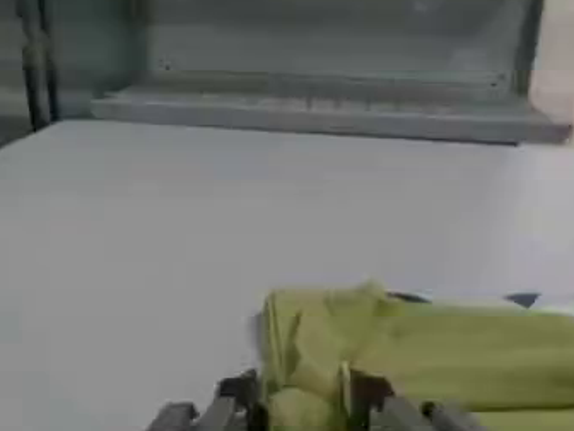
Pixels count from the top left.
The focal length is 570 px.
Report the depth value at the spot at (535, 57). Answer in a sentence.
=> I'd estimate 134.8 centimetres.
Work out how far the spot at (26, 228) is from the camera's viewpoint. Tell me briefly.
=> Depth: 36.9 centimetres.
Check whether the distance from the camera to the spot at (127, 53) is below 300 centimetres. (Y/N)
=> Y
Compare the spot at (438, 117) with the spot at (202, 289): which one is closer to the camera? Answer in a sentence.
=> The closer one is the spot at (202, 289).
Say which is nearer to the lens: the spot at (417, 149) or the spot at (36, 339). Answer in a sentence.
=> The spot at (36, 339) sits closer.
